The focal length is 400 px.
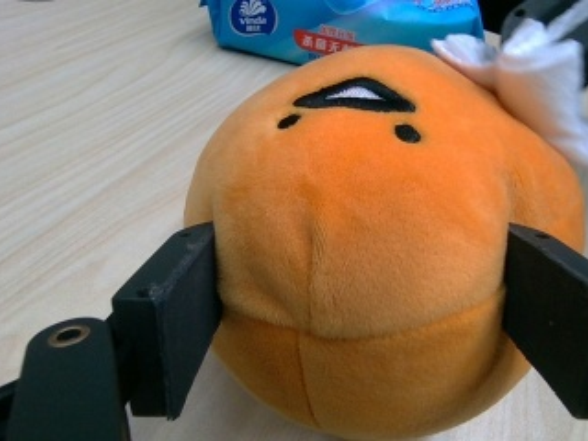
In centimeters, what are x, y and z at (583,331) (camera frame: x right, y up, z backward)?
(4.9, -1.9, -6.4)

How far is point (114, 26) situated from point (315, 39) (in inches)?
6.49

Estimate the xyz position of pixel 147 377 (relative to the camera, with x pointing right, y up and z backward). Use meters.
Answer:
(-0.024, -0.026, -0.068)

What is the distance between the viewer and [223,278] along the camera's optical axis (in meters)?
0.087

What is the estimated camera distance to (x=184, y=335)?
0.241ft

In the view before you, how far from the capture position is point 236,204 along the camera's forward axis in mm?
84

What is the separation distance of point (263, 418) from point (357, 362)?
0.260ft

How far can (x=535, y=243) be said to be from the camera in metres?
0.076

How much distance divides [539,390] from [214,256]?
143 millimetres

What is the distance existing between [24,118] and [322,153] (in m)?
0.227

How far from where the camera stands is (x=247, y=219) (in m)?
0.082

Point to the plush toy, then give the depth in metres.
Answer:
(373, 239), 0.071 metres

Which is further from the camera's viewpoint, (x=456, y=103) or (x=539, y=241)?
(x=456, y=103)

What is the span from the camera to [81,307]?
6.30 inches

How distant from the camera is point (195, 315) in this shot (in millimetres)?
78

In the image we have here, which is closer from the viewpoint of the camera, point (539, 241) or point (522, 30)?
point (539, 241)

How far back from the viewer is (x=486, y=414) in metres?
0.143

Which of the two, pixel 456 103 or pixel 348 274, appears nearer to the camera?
pixel 348 274
